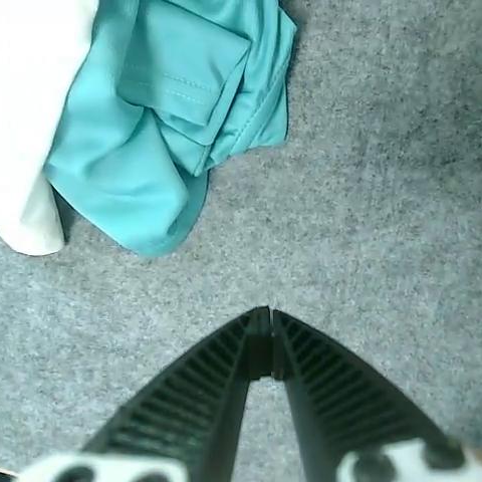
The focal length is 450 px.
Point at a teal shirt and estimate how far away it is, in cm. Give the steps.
Pixel: (177, 89)
Edges: (75, 81), (260, 145)
Apparent size = √((260 − 75)² + (145 − 81)²) = 196 px
Real size ≈ 8.7 cm
Depth = focal length × real size / apparent size = 450 × 8.7 / 196 = 20.0 cm
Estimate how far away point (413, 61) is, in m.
0.22
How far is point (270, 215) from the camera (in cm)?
24.5
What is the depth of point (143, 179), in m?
0.22
